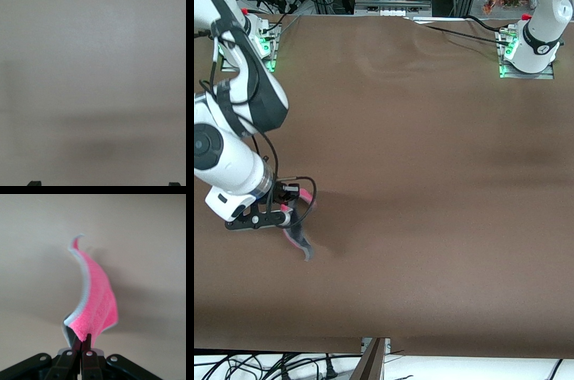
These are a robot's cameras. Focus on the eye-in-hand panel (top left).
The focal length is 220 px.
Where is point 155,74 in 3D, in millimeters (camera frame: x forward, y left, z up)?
(523, -155, 46)

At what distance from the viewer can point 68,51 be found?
538mm

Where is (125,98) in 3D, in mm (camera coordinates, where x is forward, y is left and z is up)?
(539, -84, -15)

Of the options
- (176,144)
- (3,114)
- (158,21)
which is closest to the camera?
(158,21)

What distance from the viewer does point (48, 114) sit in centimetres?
56.4

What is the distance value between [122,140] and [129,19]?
0.30 m

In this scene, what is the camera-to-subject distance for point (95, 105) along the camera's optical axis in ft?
1.80

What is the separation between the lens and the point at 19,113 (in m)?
0.57

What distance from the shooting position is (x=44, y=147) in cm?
57.8

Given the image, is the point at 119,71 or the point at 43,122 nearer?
the point at 119,71

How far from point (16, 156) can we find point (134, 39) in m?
0.43

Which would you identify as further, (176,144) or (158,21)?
(176,144)

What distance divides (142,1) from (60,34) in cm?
20.9

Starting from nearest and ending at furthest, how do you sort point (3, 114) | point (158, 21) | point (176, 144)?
point (158, 21) < point (176, 144) < point (3, 114)

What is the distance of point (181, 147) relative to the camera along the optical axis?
0.54 meters

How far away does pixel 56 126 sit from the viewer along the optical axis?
567 mm

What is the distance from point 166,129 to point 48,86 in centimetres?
32.3

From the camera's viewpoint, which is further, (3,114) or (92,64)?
(3,114)

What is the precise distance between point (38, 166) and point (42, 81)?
0.750 feet

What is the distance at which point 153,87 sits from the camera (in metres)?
0.53

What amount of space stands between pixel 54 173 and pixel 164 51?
1.409 feet

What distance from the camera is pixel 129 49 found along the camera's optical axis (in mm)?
522

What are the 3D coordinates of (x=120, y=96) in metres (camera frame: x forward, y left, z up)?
(0.540, -0.070, -0.009)
